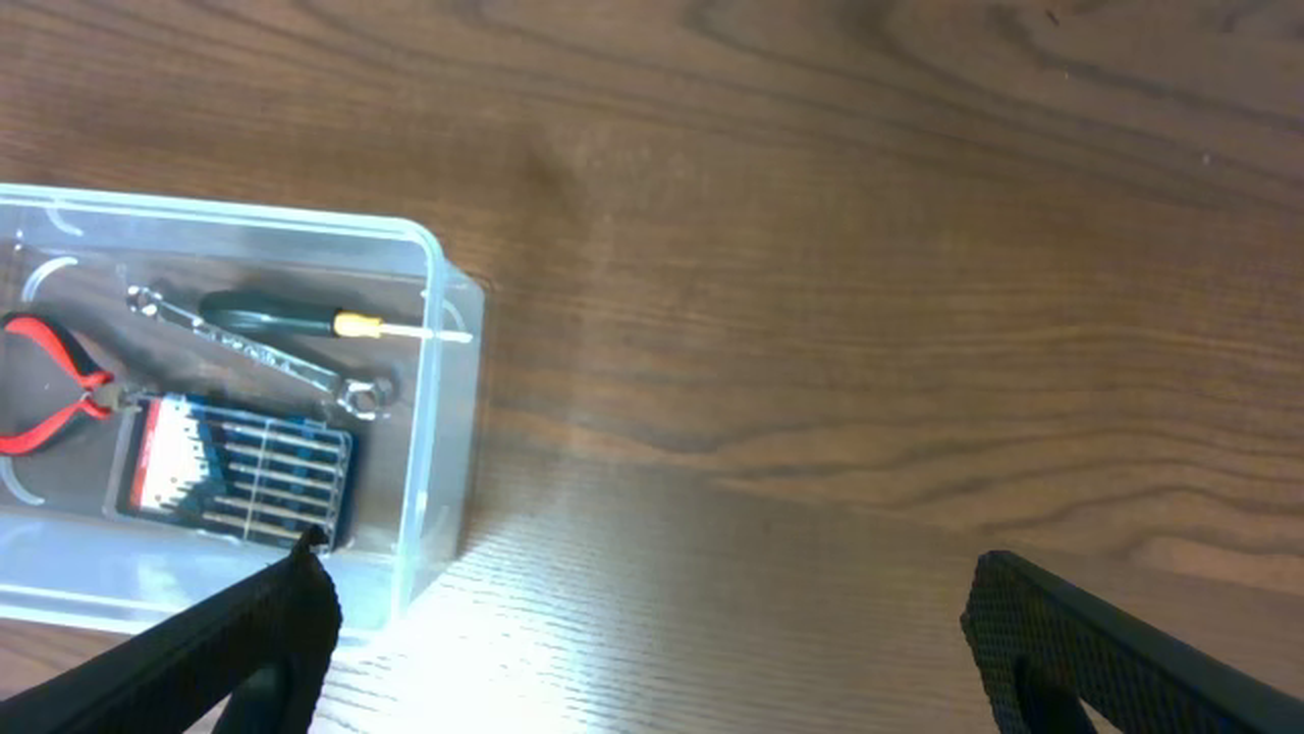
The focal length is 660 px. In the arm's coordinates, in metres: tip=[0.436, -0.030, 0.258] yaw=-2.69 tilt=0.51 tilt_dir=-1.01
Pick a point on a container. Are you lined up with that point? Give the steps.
Container: pixel (102, 571)
Spot straight below the gripper: (677, 468)
Offset right in the image ≈ -0.314 m
Offset up in the image ≈ -0.060 m
Image right, in the arm's axes = (cos(yaw), sin(yaw)) = (cos(-2.69), sin(-2.69)) = (-0.900, -0.436)
Image up, in the arm's axes = (-sin(yaw), cos(yaw)) = (0.436, -0.900)
Move = offset right * image right + offset up * image up = -0.314 * (-0.900, -0.436) + (-0.060) * (0.436, -0.900) = (0.256, 0.191) m
Target = tip + move = (0.436, -0.030) + (0.256, 0.191) = (0.692, 0.161) m
Distance to move = sqrt(0.256^2 + 0.191^2) = 0.319 m
Lined up (within 0.02 m)? 0.319 >= 0.02, so no
